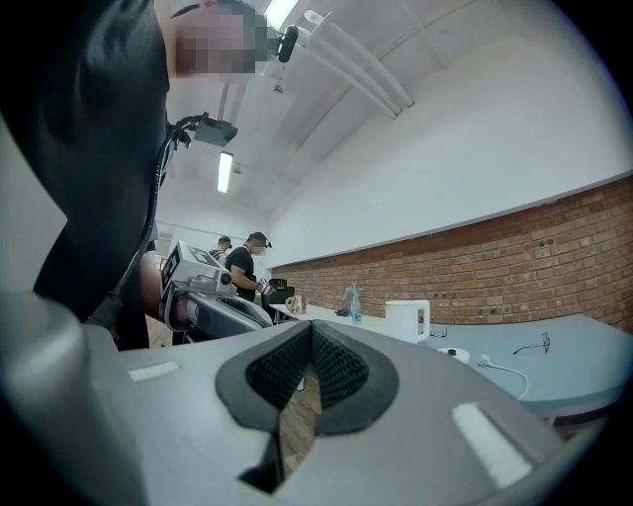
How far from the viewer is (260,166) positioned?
2601mm

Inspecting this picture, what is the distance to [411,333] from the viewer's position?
484 mm

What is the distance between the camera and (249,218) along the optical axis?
395.7 cm

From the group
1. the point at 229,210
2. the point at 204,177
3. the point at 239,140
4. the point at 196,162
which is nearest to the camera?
the point at 239,140

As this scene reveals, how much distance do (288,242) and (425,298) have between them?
2.484 m

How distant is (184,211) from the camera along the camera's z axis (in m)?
2.976

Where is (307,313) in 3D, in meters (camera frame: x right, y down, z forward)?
(-0.097, 0.679, 1.458)

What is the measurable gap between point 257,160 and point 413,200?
2665mm

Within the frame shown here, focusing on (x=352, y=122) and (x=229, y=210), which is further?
(x=229, y=210)

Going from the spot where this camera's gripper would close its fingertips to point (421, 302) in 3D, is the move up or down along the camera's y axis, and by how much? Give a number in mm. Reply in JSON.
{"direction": "down", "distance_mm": 177}

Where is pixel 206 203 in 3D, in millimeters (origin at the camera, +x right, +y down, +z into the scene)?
(-2906, -1185, 3321)

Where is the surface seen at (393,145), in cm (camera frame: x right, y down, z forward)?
(77.4, -103.5, 123.6)

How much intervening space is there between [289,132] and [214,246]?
3.097 metres

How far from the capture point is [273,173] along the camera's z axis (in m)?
2.797

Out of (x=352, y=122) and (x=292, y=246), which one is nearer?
(x=352, y=122)

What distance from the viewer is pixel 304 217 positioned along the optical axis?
8.372ft

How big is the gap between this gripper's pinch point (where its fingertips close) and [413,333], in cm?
61.5

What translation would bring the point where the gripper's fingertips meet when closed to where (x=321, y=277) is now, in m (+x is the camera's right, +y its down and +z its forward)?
(0.083, 0.359, 1.963)

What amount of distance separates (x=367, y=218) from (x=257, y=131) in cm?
204.7

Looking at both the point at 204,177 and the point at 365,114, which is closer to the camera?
the point at 365,114

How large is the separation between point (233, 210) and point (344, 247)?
3503mm

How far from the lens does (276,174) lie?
282.1cm

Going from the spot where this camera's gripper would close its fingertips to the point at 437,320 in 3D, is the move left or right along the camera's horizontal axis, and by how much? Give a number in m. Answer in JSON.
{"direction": "right", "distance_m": 0.858}

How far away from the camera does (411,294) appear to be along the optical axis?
3.381 ft

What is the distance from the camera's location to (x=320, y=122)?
172.9cm

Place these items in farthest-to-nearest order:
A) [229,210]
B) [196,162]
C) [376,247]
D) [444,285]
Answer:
1. [229,210]
2. [196,162]
3. [376,247]
4. [444,285]

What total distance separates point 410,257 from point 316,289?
1.369m
